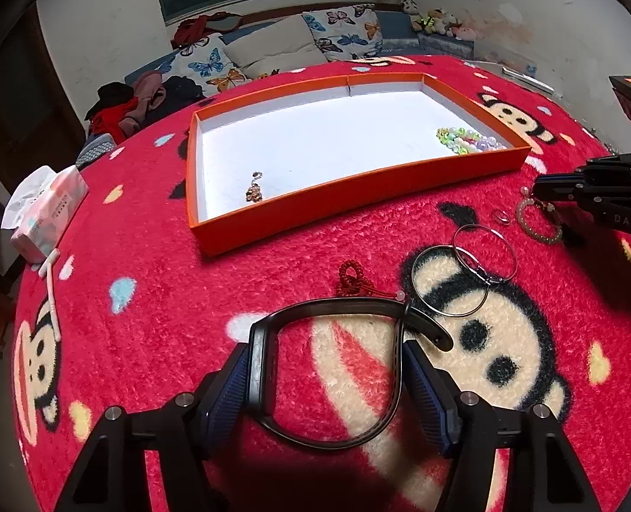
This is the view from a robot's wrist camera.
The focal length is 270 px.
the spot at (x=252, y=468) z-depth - 10 cm
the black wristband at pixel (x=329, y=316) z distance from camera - 14 cm
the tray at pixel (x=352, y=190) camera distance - 16 cm
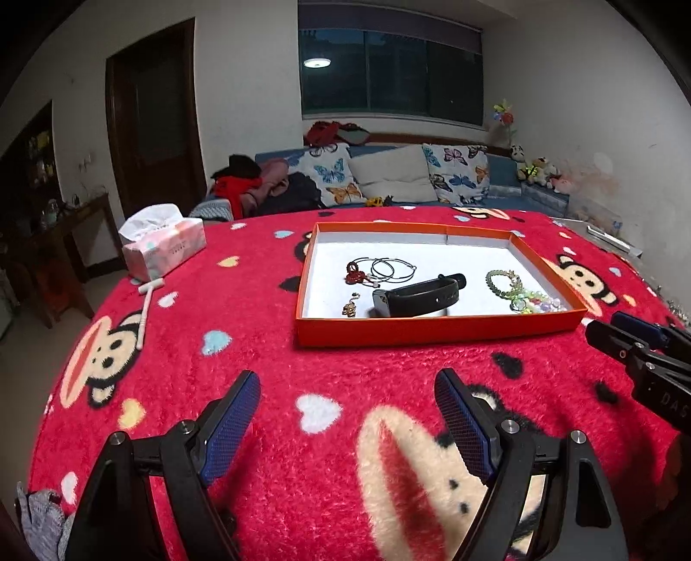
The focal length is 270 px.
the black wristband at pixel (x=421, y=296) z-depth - 20 cm
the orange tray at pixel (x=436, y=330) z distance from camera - 20 cm
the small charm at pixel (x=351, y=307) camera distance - 25 cm
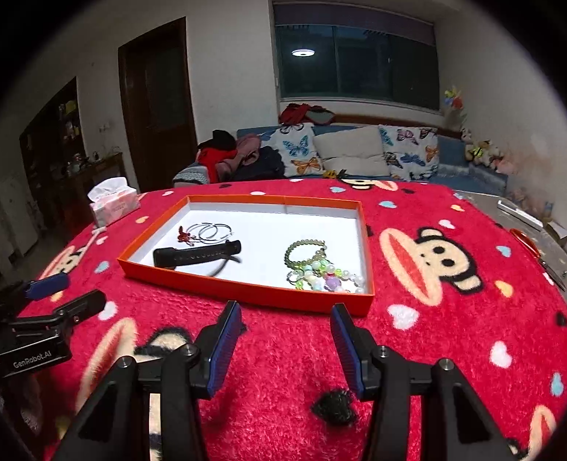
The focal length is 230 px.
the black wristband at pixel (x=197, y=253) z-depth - 22 cm
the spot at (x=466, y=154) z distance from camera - 161 cm
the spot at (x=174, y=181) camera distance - 128 cm
